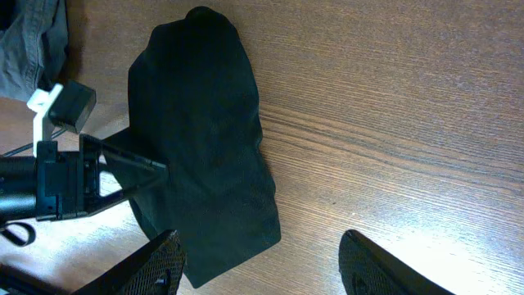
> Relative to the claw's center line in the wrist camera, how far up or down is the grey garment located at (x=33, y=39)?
Just 5.6 centimeters up.
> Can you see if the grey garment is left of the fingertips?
yes
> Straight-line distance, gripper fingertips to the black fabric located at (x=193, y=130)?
roughly 19.4 centimeters
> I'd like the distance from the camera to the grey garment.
Its depth is about 32.7 centimeters.
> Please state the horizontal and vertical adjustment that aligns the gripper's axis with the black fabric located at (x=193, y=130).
Shift 6.8 centimeters left and 2.6 centimeters down.
